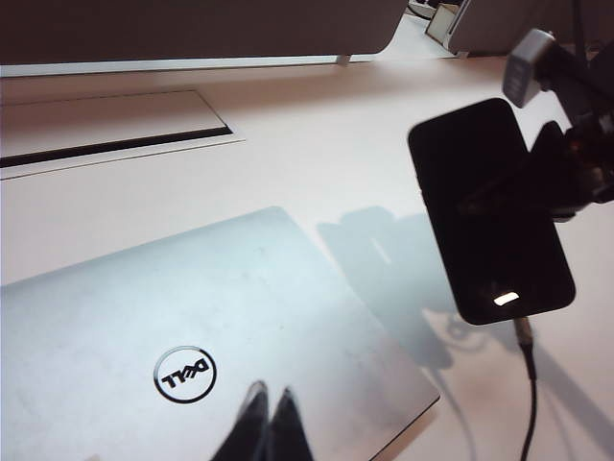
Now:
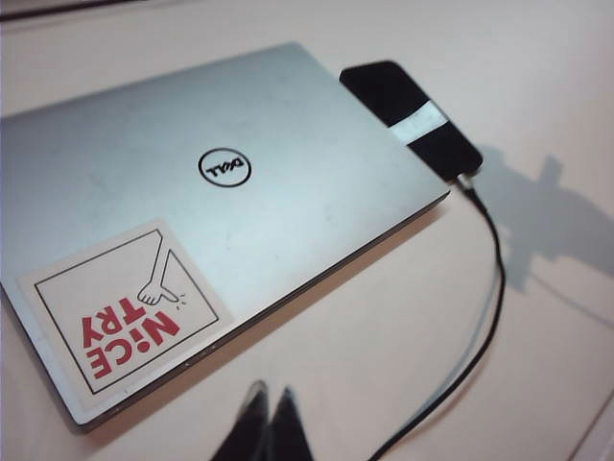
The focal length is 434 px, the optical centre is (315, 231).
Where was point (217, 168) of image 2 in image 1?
[175, 375]
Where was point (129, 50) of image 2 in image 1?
[99, 210]
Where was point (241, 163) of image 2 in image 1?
[205, 367]
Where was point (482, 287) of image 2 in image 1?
out of view
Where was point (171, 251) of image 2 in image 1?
out of view
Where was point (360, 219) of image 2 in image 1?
[339, 444]
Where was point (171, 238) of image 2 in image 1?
out of view
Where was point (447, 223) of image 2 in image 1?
[436, 435]
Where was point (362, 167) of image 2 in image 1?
[343, 367]
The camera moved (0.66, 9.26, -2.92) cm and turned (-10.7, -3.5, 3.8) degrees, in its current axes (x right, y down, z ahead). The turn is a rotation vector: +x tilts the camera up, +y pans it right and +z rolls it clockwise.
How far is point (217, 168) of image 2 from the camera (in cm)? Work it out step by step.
Match in image 1: (175, 375)
Lens distortion: small
With the camera's turn undone = (175, 375) rotated by (10.7, 3.5, -3.8) degrees = (216, 295)
Parallax in y = 295 − 168 = 127 px
Pixels from centre = 295 − 231 = 64 px
Depth = (focal length × move down − pixels from centre × move ahead) / parallax = (434 × 9.26 − 64 × (-2.92)) / 127 = (4018.84 − (-186.88)) / 127 = 4205.72 / 127 = 33.1 cm
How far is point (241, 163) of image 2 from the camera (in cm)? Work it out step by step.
Match in image 1: (205, 367)
Lens distortion: small
With the camera's turn undone = (205, 367) rotated by (10.7, 3.5, -3.8) degrees = (243, 287)
Parallax in y = 287 − 163 = 124 px
Pixels from centre = 287 − 231 = 56 px
Depth = (focal length × move down − pixels from centre × move ahead) / parallax = (434 × 9.26 − 56 × (-2.92)) / 124 = (4018.84 − (-163.52)) / 124 = 4182.36 / 124 = 33.7 cm
